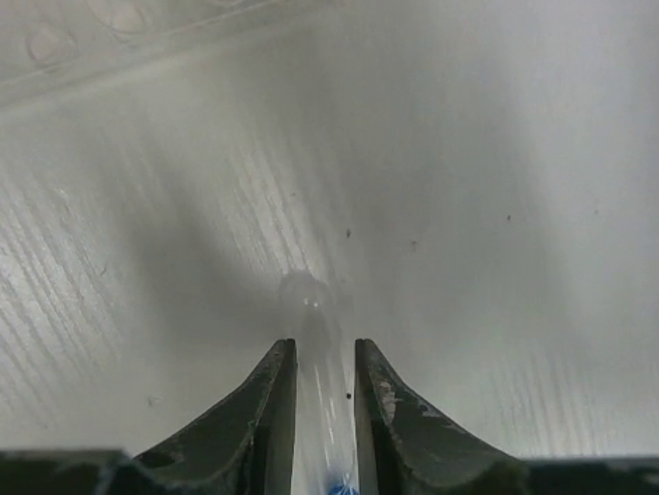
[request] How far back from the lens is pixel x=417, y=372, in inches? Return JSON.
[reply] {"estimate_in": 6.6}
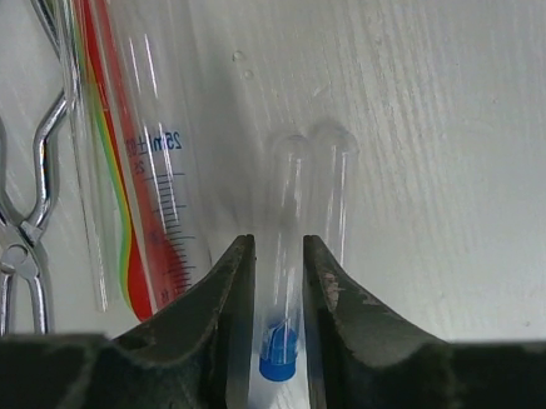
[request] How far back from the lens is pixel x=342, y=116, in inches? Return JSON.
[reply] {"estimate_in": 5.7}
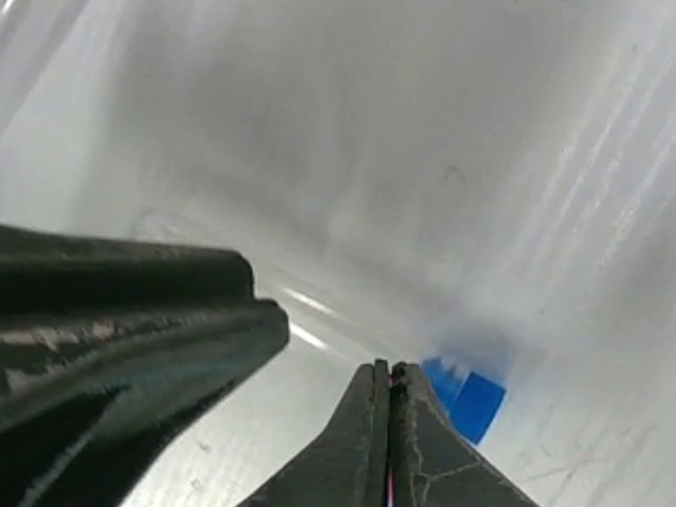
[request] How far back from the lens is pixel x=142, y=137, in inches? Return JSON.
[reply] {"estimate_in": 6.9}
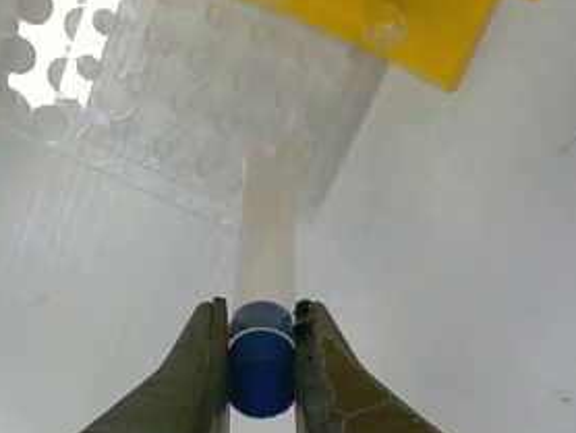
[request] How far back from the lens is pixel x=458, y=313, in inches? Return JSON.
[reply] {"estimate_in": 13.4}
